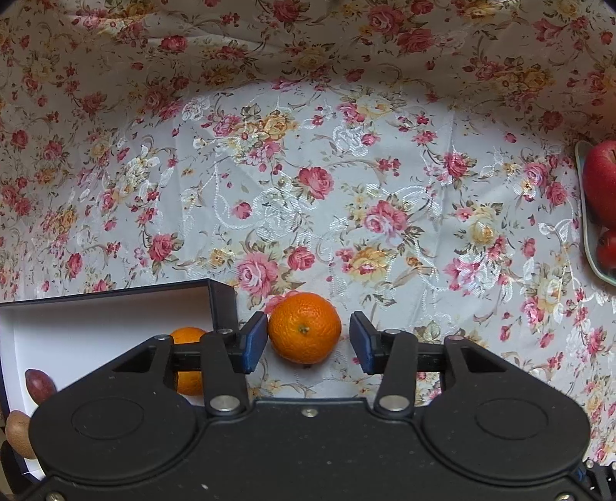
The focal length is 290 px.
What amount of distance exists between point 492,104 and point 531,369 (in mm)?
226

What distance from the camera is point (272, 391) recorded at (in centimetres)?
16.8

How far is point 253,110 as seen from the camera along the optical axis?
0.735 feet

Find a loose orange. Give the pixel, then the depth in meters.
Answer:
(304, 328), 0.145 meters

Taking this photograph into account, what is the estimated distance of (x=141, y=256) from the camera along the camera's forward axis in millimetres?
201

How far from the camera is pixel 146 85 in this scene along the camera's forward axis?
0.228m

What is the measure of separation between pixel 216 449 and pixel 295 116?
0.229m

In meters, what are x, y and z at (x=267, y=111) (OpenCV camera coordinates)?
(-0.037, -0.118, 0.222)

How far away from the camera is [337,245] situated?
18.7cm

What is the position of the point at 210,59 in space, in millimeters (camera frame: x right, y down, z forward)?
(-97, -183, 219)

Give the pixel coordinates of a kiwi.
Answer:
(17, 434)

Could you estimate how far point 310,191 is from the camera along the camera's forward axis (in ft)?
0.653

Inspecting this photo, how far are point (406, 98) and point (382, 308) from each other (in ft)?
0.582

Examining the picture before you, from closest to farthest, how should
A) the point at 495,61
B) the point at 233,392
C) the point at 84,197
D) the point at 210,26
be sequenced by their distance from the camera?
the point at 233,392
the point at 495,61
the point at 210,26
the point at 84,197

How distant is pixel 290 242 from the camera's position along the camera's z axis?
0.191m

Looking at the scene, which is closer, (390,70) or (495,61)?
(495,61)

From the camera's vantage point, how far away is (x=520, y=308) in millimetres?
163

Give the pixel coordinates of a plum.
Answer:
(39, 384)

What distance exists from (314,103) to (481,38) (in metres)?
0.154

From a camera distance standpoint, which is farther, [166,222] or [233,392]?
[166,222]
